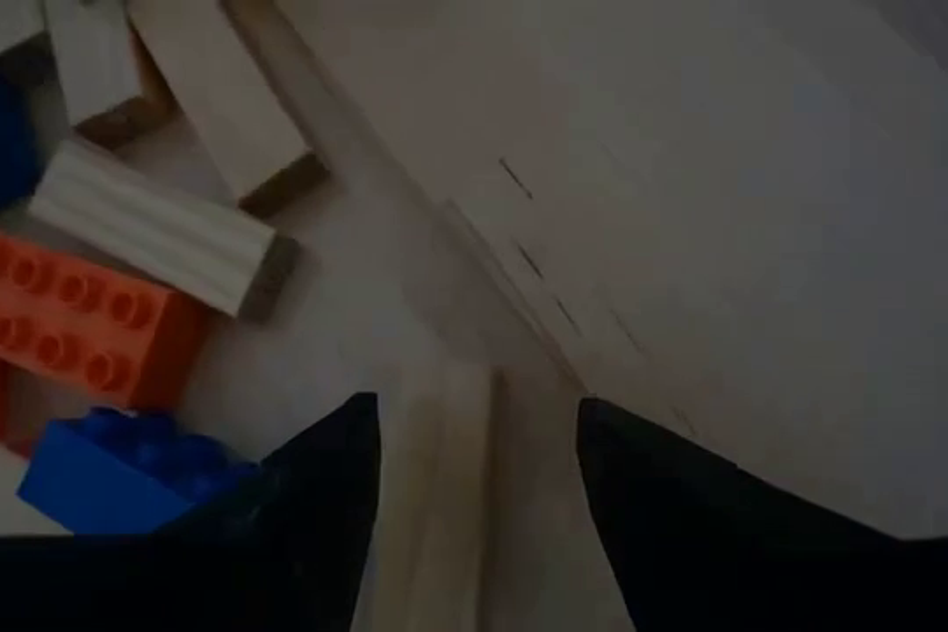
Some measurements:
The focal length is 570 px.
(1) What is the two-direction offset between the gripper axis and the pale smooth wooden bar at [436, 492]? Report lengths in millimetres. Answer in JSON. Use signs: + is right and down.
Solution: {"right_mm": -9, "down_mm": 32}
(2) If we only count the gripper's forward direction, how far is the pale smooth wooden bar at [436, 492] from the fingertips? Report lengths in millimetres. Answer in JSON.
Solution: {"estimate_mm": 18}
